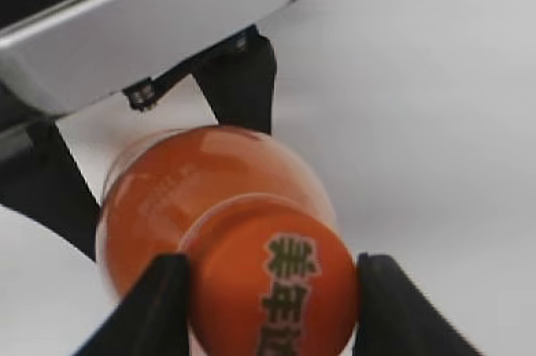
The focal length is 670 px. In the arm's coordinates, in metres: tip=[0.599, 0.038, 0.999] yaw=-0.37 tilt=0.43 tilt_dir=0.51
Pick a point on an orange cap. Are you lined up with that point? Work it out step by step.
Orange cap: pixel (274, 295)
Where the gripper would land: (274, 310)
Offset right in the picture ≈ -0.005 m
Offset up in the picture ≈ 0.007 m
Picture right, in the arm's axes = (cos(yaw), sin(yaw)) = (cos(-0.37), sin(-0.37)) = (0.932, -0.362)
Picture up, in the arm's axes = (-sin(yaw), cos(yaw)) = (0.362, 0.932)
Move = offset right × picture right + offset up × picture up = -0.005 × (0.932, -0.362) + 0.007 × (0.362, 0.932) = (-0.002, 0.008) m
New position = tip + move = (0.599, 0.038) + (-0.002, 0.008) = (0.597, 0.046) m
Distance to move = √((-0.002)² + 0.008²) = 0.008 m
Lined up (within 0.02 m)? 0.008 < 0.02, so yes
